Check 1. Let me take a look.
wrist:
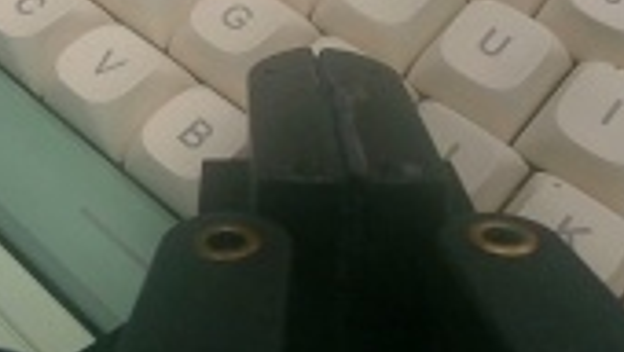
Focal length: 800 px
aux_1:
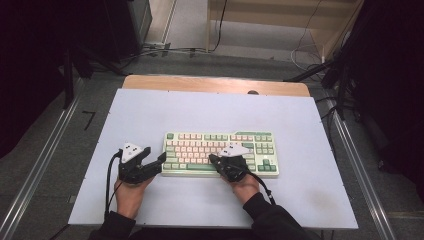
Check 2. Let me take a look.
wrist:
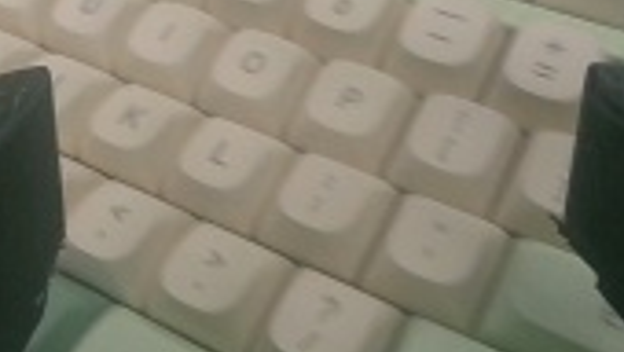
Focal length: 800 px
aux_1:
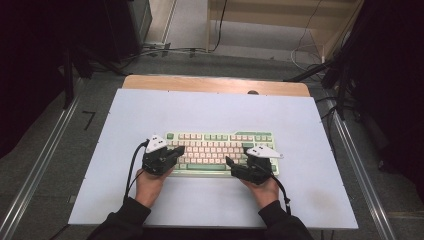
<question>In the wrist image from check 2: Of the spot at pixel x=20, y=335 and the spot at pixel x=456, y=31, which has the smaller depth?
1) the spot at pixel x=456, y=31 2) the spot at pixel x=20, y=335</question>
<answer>2) the spot at pixel x=20, y=335</answer>
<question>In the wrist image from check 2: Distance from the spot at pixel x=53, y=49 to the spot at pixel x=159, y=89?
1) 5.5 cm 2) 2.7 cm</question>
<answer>2) 2.7 cm</answer>
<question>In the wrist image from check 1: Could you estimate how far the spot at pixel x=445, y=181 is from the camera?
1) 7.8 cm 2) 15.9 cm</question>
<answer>1) 7.8 cm</answer>
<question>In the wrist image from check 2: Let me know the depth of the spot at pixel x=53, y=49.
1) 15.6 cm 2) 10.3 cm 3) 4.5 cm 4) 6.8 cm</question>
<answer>1) 15.6 cm</answer>
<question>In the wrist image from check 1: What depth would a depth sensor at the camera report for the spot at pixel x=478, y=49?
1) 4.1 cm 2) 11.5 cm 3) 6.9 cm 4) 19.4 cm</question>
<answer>2) 11.5 cm</answer>
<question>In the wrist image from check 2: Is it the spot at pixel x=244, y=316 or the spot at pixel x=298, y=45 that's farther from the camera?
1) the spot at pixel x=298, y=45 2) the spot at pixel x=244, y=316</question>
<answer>1) the spot at pixel x=298, y=45</answer>
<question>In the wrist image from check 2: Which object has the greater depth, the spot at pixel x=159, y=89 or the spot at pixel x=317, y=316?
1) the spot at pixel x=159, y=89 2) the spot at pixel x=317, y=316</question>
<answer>1) the spot at pixel x=159, y=89</answer>
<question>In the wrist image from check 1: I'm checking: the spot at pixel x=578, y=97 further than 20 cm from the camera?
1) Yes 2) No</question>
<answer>2) No</answer>
